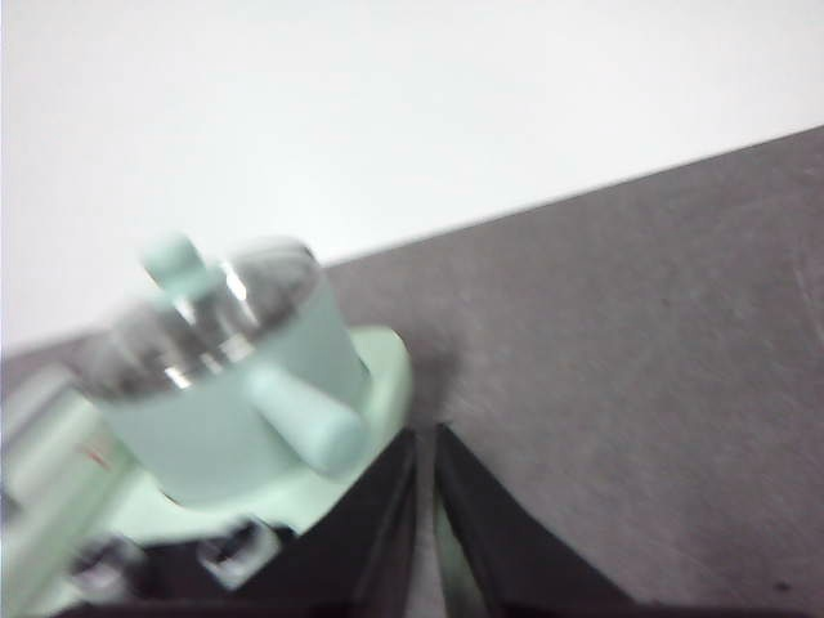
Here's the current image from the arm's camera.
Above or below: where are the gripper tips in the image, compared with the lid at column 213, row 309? Below.
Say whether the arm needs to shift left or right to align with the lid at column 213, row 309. Left.
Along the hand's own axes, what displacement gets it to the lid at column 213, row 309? Left: 129 mm, down: 59 mm, forward: 229 mm.
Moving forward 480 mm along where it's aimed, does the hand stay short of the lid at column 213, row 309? No.
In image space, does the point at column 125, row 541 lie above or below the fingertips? Below.
